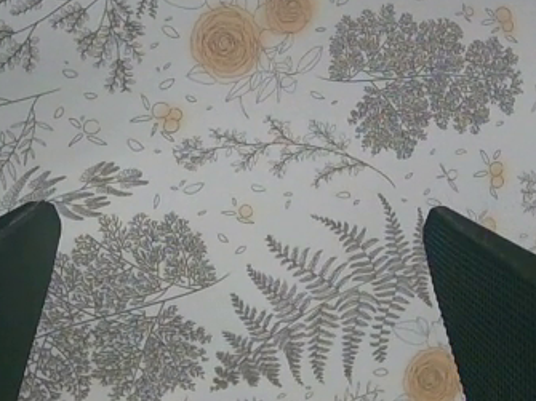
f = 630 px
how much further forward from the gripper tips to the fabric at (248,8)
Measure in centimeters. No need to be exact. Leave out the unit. 19
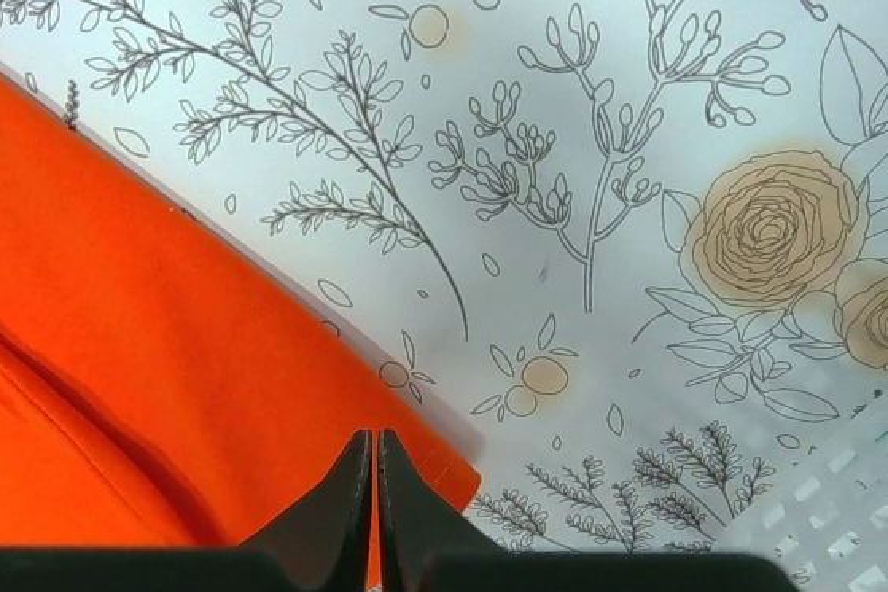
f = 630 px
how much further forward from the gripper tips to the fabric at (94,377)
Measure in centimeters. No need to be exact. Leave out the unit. 4
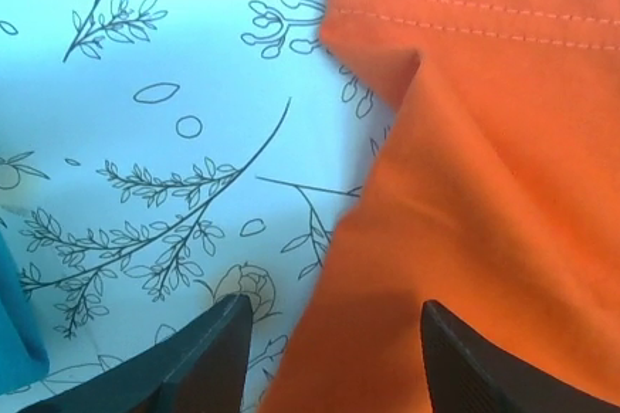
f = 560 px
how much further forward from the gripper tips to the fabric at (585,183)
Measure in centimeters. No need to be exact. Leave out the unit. 3
